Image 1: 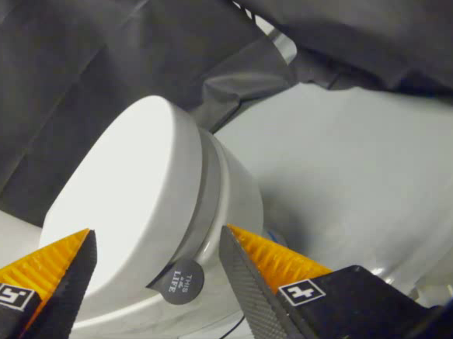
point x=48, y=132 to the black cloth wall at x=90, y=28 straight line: 49.2 cm
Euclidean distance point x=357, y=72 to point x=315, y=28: 20.2 cm
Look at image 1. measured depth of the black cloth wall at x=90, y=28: 64.1 cm
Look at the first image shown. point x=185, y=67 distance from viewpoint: 87.8 cm
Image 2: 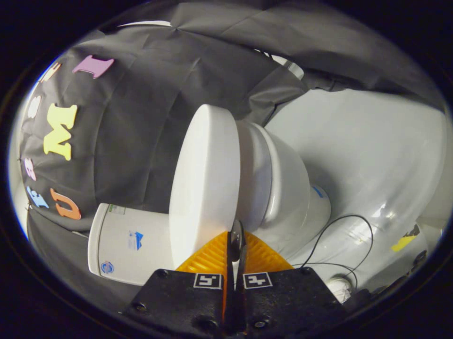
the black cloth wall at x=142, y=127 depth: 76.7 cm
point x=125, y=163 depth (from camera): 82.7 cm
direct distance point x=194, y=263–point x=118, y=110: 93.6 cm
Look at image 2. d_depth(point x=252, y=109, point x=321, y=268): 64.2 cm
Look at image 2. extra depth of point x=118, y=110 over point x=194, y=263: 54.8 cm
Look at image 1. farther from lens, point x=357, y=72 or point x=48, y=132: Point x=48, y=132
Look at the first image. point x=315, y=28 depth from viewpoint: 49.2 cm
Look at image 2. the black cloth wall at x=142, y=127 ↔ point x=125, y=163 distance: 28.9 cm
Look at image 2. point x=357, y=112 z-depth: 33.2 cm
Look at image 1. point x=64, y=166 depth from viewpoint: 90.2 cm
